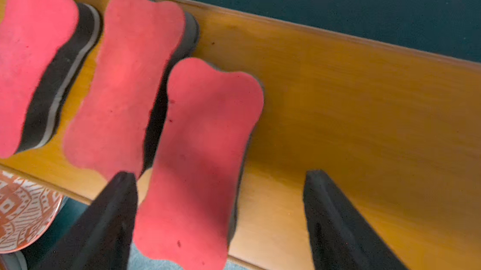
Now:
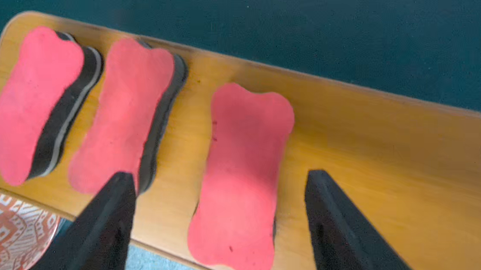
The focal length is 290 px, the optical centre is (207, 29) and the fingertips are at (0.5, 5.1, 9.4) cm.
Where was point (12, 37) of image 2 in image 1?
out of view
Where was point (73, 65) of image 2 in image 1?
[66, 22]
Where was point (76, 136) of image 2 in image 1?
[73, 104]
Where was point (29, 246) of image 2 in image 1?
[34, 219]
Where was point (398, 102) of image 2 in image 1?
[451, 66]
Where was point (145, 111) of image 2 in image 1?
[151, 76]
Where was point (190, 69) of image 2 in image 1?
[202, 29]
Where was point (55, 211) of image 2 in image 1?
[55, 186]
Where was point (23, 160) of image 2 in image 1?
[12, 130]
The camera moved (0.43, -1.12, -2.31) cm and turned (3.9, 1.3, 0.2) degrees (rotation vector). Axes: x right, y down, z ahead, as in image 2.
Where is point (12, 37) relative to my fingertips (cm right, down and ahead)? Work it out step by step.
Match in image 1: out of view, so can't triangulate
Depth ≈ 17.7 cm
Right of the camera = (x − centre x) × depth / focal length = (12 − 207) × 17.7 / 290 = -11.9 cm
Down from the camera = (y − centre y) × depth / focal length = (37 − 29) × 17.7 / 290 = 0.5 cm
Offset = (right, down, depth) − fingertips = (-11.9, 0.5, 17.7) − (0.5, 5.1, 9.4) = (-12.4, -4.6, 8.3) cm
Between the fingers? no
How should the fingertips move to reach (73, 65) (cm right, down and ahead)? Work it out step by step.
Match in image 1: (66, 22)
Lens distortion: small, but non-square pixels can throw off triangulation
Depth ≈ 15.0 cm
Right of the camera = (x − centre x) × depth / focal length = (73 − 207) × 15.0 / 290 = -6.9 cm
Down from the camera = (y − centre y) × depth / focal length = (65 − 29) × 15.0 / 290 = 1.9 cm
Offset = (right, down, depth) − fingertips = (-6.9, 1.9, 15.0) − (0.5, 5.1, 9.4) = (-7.4, -3.2, 5.6) cm
Between the fingers? no
